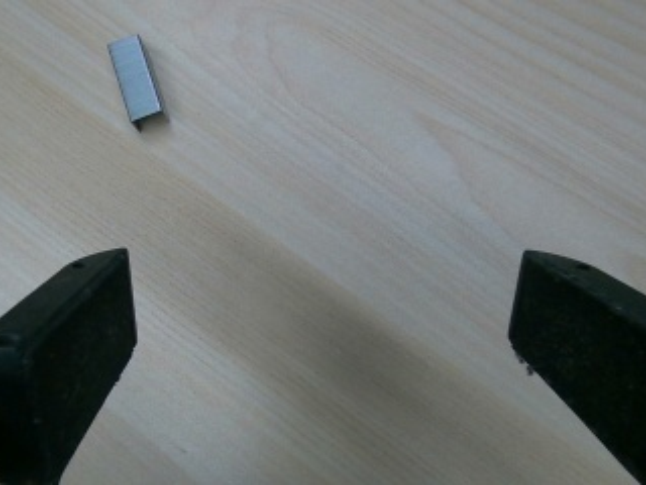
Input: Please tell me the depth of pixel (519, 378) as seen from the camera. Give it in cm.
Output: 15.0
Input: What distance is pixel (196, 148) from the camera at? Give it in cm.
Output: 16.2
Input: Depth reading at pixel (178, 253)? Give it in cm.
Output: 15.5
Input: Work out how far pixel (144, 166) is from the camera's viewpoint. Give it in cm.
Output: 16.0
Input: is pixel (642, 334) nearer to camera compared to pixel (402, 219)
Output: yep
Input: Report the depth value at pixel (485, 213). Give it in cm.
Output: 16.0
